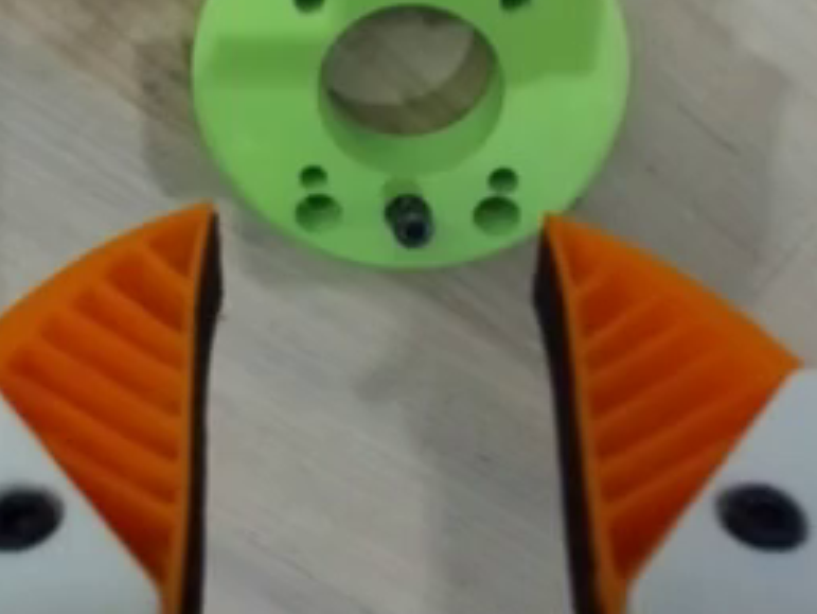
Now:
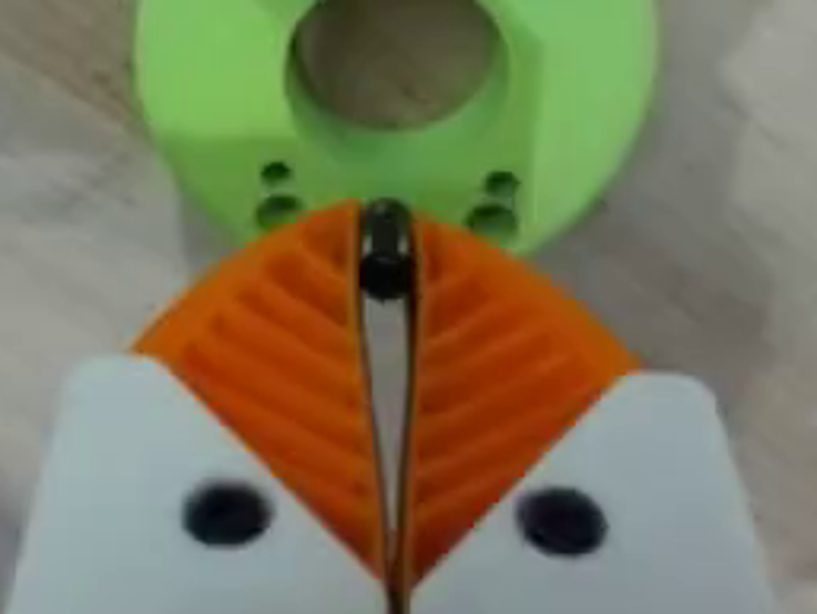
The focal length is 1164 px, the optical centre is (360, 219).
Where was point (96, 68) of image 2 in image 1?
[148, 78]
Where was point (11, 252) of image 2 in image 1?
[68, 234]
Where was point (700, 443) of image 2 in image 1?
moved
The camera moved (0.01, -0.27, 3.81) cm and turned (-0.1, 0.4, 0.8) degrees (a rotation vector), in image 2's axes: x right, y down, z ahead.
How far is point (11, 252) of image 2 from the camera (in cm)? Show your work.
Match in image 1: (68, 234)
Lens distortion: small
Corrected for the turn = (68, 234) rotated by (0.1, -0.4, -0.8) degrees = (60, 236)
Parallax in x = 60 − 11 = 49 px
Pixels from centre = 60 − 360 = -300 px
Depth = (focal length × move right − pixels from centre × move ahead) / parallax = (1164 × 0.01 − (-300) × 3.81) / 49 = (11.64 − (-1143)) / 49 = 1154.64 / 49 = 23.6 cm
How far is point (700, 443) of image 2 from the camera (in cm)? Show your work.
Match in image 1: it moved, so can't triangulate
Depth ≈ 15.0 cm
